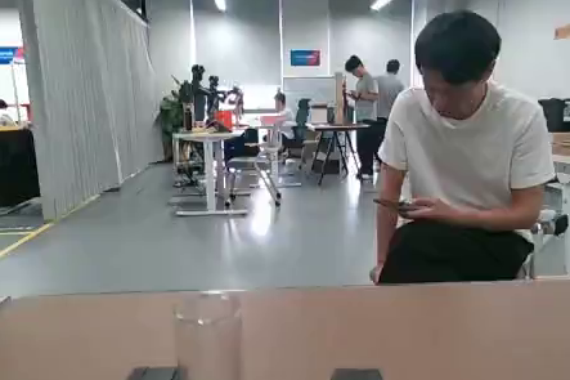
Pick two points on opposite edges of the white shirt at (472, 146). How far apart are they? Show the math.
Actual size ≈ 46.5 cm
Endpoints: (380, 153), (549, 142)
Size in pixels = √((549 - 380)² + (153 - 142)²) = 169 px
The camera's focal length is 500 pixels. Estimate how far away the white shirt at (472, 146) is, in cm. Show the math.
Depth = focal length · actual size / size in pixels = 500 · 46.5 / 169 = 137.6 cm
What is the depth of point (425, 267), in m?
1.313
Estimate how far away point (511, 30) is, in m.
6.157
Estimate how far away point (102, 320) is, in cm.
55.5
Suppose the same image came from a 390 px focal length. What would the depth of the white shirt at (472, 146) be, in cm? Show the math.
Depth = focal length · actual size / size in pixels = 390 · 46.5 / 169 = 107.3 cm
